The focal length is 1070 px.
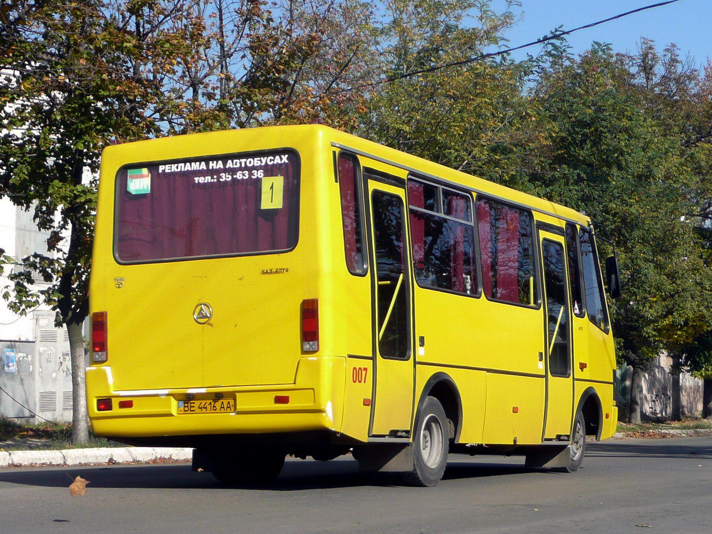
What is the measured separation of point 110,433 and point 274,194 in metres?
2.66

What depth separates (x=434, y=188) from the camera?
10.8 m

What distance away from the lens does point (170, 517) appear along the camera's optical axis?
308 inches

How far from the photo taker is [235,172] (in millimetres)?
9523

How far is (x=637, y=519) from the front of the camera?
8.01 metres

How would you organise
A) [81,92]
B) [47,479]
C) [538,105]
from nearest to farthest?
[47,479] → [81,92] → [538,105]

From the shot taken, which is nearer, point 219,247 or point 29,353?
point 219,247

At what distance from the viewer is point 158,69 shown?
17.4 meters

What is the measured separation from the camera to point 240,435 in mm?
9508

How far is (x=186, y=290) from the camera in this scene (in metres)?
9.54

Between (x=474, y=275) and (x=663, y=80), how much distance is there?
33.2 m

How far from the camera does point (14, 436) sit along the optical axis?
2169 cm

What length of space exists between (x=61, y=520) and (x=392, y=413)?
3.19 m

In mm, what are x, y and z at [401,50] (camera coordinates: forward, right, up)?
(30000, 1268, 6069)

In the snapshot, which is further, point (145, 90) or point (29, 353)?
point (29, 353)

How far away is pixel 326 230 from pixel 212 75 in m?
11.8

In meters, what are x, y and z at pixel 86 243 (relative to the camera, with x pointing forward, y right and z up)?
(16.83, -4.23, 0.36)

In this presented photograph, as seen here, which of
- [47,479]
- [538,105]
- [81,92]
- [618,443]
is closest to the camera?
[47,479]

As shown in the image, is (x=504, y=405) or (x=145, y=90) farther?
(x=145, y=90)

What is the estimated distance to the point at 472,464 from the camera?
610 inches

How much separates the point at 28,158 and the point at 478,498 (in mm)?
9749

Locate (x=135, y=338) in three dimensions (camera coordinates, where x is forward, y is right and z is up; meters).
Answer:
(9.67, -1.99, -0.64)

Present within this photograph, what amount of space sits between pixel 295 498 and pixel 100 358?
2.20 m
